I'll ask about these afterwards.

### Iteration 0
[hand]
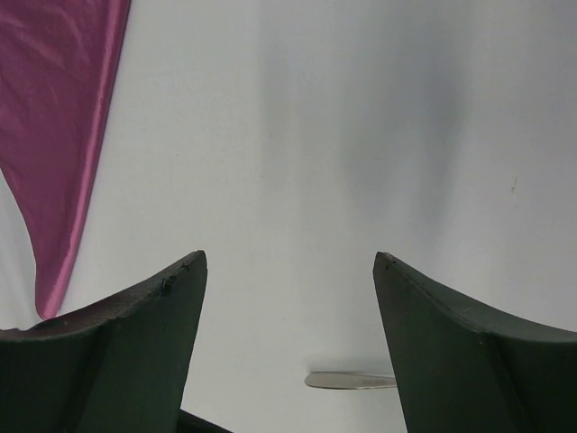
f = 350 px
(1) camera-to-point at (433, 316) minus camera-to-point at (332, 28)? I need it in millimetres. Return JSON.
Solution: {"value_mm": -152}

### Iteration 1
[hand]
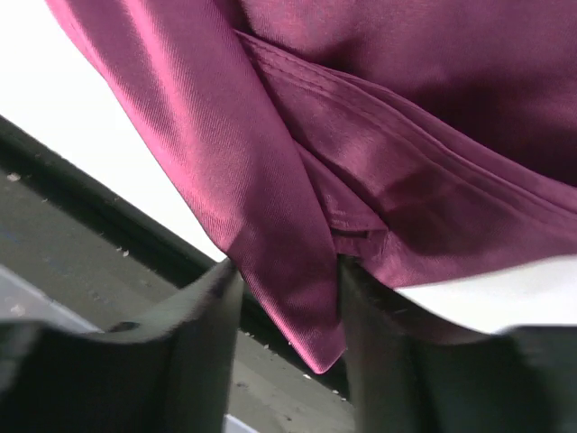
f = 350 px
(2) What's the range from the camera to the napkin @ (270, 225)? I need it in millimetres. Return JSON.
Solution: {"value_mm": 124}
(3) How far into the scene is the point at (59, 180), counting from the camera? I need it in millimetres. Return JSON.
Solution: {"value_mm": 204}

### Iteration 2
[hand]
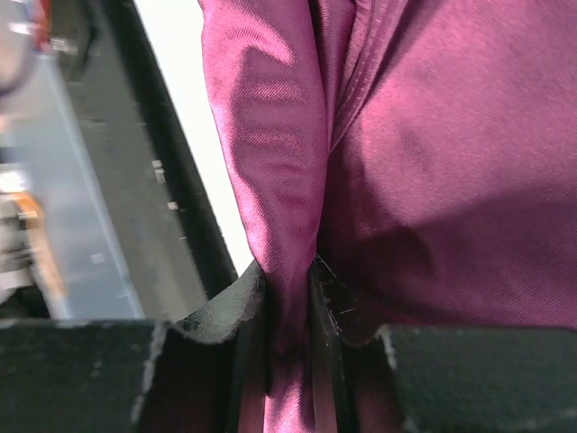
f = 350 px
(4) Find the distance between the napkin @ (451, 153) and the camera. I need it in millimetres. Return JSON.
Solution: {"value_mm": 105}

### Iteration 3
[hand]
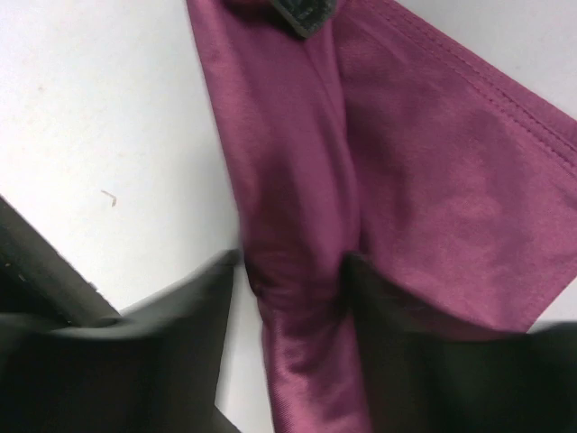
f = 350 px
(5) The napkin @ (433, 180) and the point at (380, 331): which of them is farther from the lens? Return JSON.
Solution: {"value": "napkin @ (433, 180)"}
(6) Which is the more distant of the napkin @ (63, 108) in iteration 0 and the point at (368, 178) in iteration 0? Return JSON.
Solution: {"value": "napkin @ (63, 108) in iteration 0"}
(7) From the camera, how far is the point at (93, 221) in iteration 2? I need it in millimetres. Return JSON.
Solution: {"value_mm": 362}
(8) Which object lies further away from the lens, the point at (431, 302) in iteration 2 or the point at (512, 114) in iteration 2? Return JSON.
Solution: {"value": "point at (431, 302) in iteration 2"}
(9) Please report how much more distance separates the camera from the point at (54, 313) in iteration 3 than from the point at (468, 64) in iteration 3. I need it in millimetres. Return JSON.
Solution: {"value_mm": 32}
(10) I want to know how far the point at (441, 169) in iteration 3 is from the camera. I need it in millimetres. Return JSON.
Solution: {"value_mm": 149}
